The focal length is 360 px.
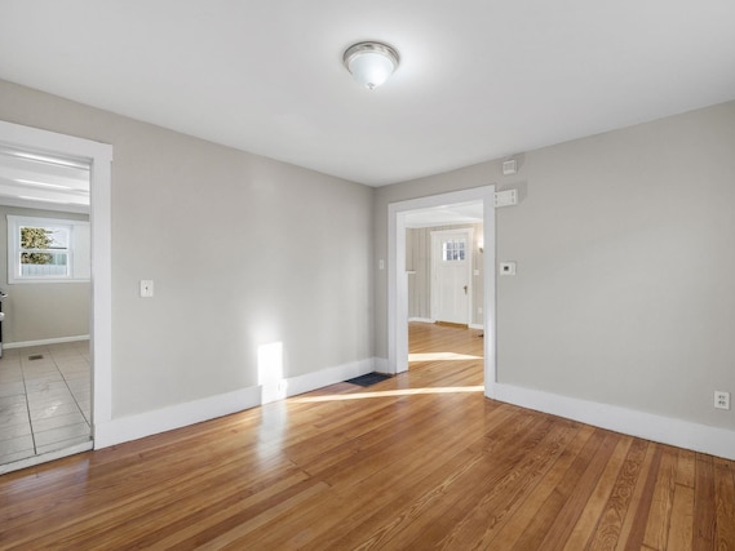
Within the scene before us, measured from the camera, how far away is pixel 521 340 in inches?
132

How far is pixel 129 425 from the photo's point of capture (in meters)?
2.71

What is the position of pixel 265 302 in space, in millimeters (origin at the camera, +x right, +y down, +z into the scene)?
(-998, 267, 3539)

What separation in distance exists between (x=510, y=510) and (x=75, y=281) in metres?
7.74

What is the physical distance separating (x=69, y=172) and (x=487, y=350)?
5.06 m

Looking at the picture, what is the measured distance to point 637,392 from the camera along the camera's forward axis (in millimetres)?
2695

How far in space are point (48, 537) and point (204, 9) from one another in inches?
101

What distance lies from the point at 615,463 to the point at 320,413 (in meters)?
2.27

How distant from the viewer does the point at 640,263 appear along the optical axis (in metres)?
2.68

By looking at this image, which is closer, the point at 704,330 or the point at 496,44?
the point at 496,44

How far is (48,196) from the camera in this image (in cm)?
562

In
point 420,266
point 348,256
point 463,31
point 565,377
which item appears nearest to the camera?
point 463,31

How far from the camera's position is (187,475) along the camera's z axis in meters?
2.26

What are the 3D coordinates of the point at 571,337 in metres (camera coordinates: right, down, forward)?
(1.78, 0.54, 3.04)

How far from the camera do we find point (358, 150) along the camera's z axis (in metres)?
3.34

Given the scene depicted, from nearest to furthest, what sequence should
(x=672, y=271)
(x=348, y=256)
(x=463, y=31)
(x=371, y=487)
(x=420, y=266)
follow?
1. (x=463, y=31)
2. (x=371, y=487)
3. (x=672, y=271)
4. (x=348, y=256)
5. (x=420, y=266)

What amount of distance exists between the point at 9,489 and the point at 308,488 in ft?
5.65

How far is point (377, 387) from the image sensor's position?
3.97 m

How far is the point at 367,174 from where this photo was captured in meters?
4.15

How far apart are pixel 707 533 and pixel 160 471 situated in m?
3.03

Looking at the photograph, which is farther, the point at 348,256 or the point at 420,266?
the point at 420,266

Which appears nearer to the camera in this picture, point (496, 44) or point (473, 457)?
point (496, 44)

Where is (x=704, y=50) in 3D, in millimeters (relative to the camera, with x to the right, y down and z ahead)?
(1759, -1171, 1789)
